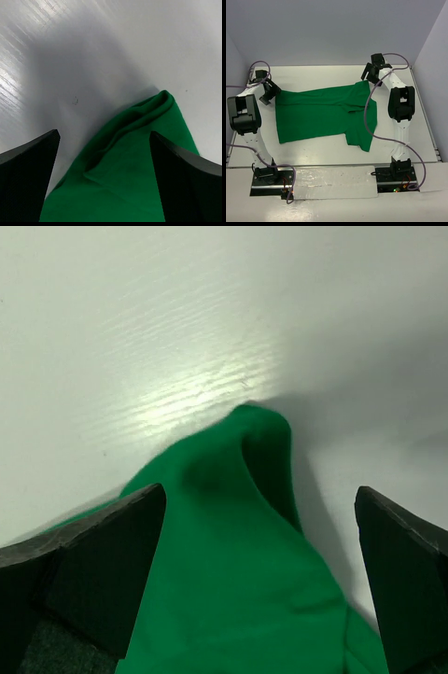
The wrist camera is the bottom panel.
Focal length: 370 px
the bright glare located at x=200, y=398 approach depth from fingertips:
0.06 metres.
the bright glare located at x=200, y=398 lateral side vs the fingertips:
Left.
